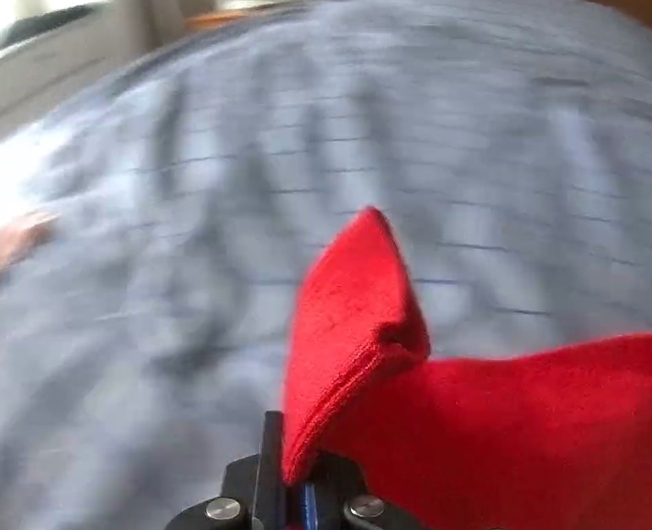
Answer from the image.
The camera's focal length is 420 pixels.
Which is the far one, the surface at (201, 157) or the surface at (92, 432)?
Ranking the surface at (201, 157) and the surface at (92, 432) by depth, the farther comes out as the surface at (201, 157).

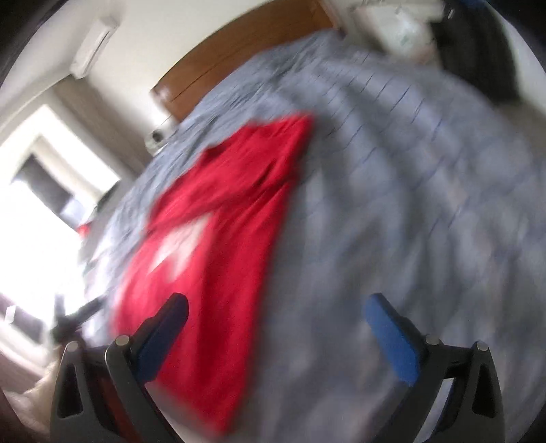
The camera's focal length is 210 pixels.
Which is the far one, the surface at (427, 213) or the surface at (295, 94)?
Ranking the surface at (427, 213) and the surface at (295, 94) by depth, the farther comes out as the surface at (295, 94).

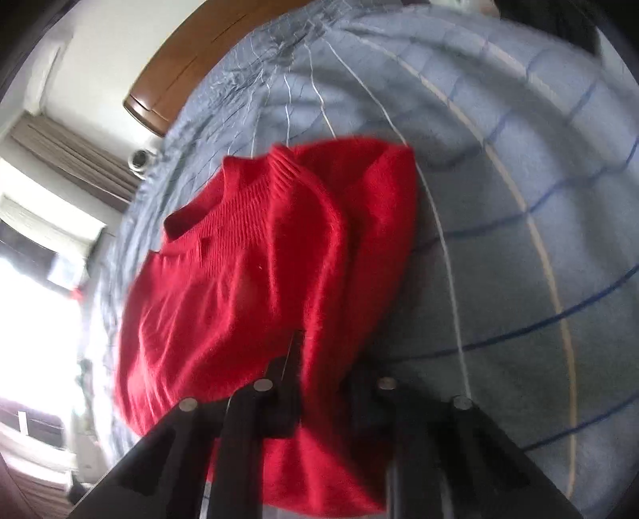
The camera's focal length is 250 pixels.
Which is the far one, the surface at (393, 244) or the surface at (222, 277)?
Ranking the surface at (393, 244) and the surface at (222, 277) by depth, the farther comes out as the surface at (222, 277).

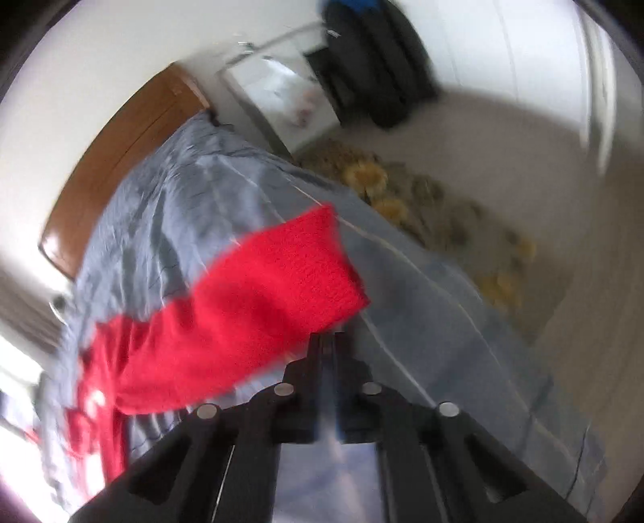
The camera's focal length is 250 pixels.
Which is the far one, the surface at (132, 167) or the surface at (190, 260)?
Ranking the surface at (132, 167) and the surface at (190, 260) by depth, the farther comes out as the surface at (132, 167).

